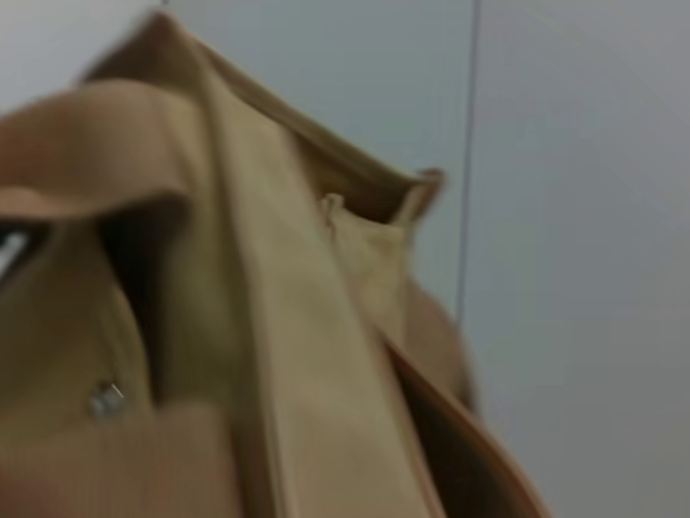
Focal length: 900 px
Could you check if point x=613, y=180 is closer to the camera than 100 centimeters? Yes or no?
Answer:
yes
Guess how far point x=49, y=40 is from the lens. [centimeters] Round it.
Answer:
about 84 centimeters
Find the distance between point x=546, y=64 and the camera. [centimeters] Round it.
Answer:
about 60 centimeters
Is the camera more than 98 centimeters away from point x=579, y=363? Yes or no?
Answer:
no
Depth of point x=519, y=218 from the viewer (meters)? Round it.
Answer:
about 0.60 meters
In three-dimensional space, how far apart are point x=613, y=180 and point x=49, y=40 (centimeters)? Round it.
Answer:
about 54 centimeters
